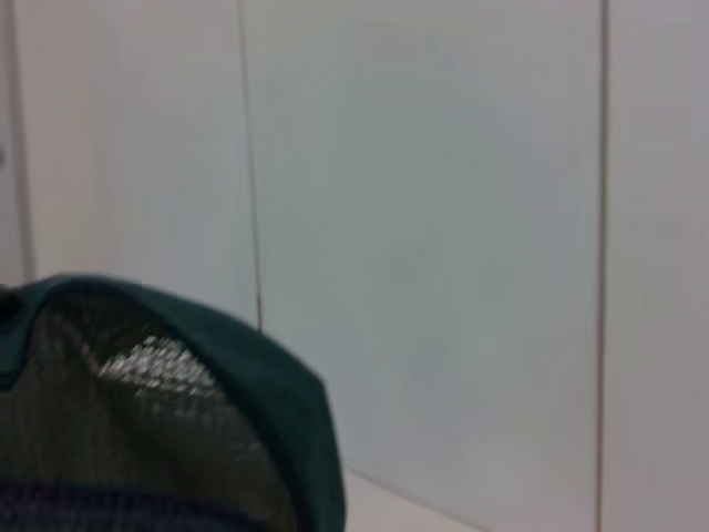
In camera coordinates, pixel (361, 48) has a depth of 48.9 centimeters.
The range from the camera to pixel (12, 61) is 112.8 centimeters.
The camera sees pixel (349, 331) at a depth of 55.8 centimeters.
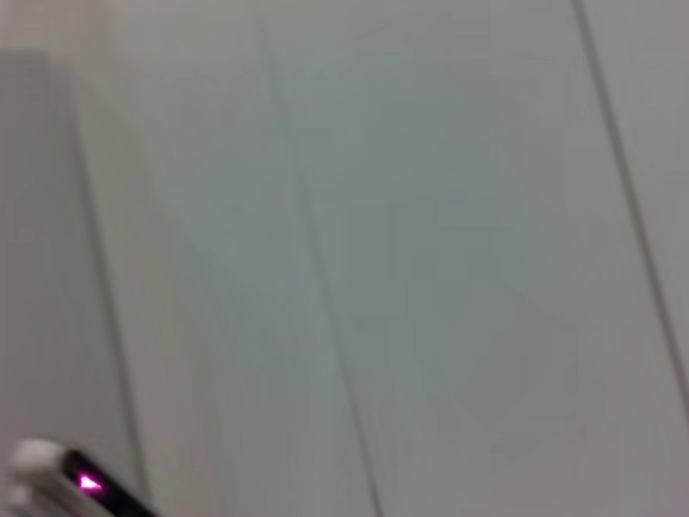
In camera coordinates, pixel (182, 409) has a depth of 114.7 centimeters.
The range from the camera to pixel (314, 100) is 71.5 centimeters.
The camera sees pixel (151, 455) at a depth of 130.2 centimeters.
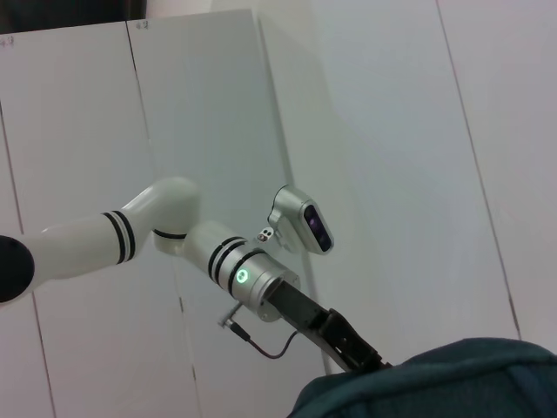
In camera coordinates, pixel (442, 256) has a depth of 82.1 centimeters.
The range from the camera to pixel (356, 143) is 100.6 centimeters.
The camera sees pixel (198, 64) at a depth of 149.3 centimeters.
